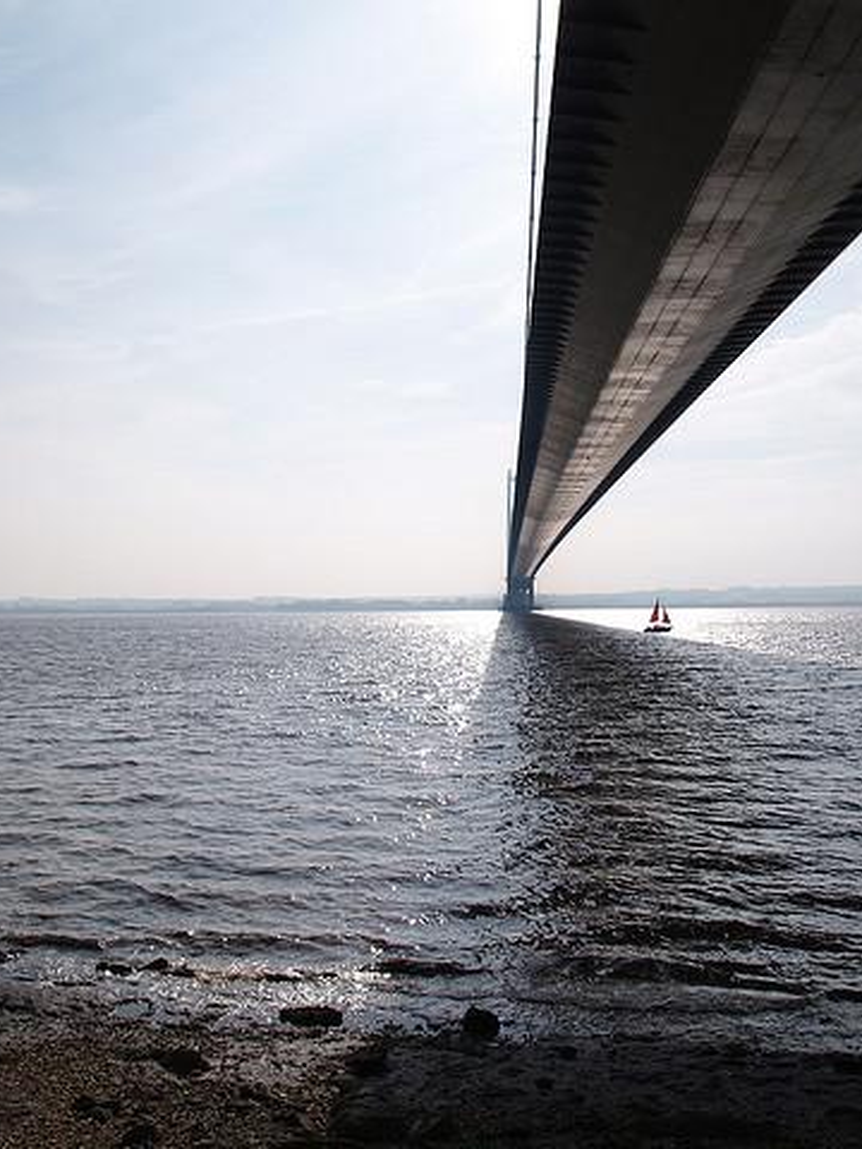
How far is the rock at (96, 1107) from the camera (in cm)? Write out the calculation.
Endpoints: (71, 1105), (121, 1111)
Actual size ≈ 31.9 cm
Apparent size = sqrt((121 - 71)^2 + (1111 - 1105)^2) = 50 px
Focal length ≈ 920 px
Depth = focal length * actual size / apparent size = 920 * 31.9 / 50 = 587.0 cm
